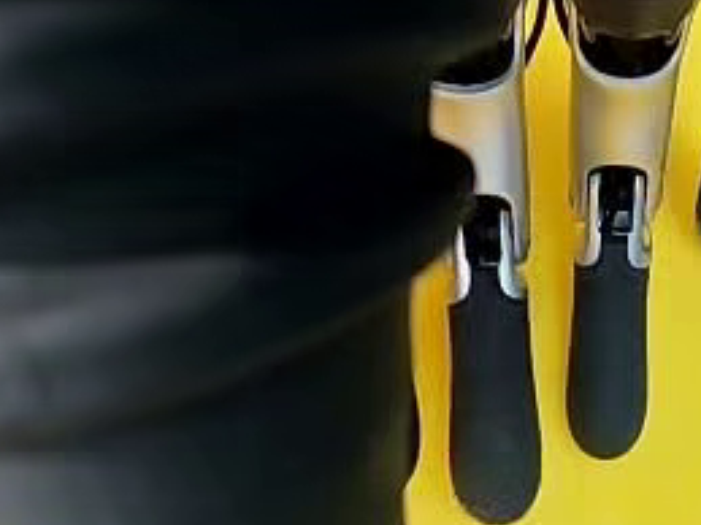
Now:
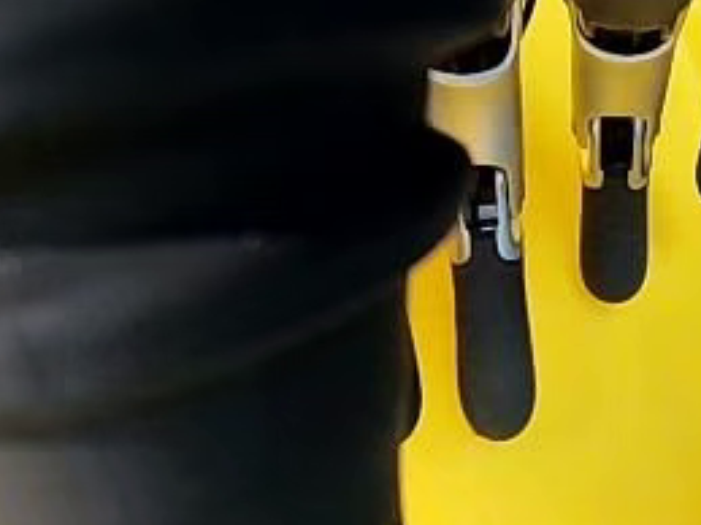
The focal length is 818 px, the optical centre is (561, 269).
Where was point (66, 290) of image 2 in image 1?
on the gripper
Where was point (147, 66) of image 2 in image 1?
on the gripper
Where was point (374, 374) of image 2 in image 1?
on the gripper
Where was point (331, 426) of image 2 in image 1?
on the gripper
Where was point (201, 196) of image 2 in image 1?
on the gripper
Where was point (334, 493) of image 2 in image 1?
on the gripper
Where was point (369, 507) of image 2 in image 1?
on the gripper
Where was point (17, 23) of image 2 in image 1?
on the gripper
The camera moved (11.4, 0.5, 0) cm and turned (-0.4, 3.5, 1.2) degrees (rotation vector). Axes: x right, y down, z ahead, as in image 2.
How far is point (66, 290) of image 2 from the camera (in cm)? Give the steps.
In image 1: it moves with the camera, so can't triangulate
Depth by eye ≈ 4.7 cm
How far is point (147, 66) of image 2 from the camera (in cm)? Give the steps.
In image 1: it moves with the camera, so can't triangulate
Depth by eye ≈ 4.4 cm
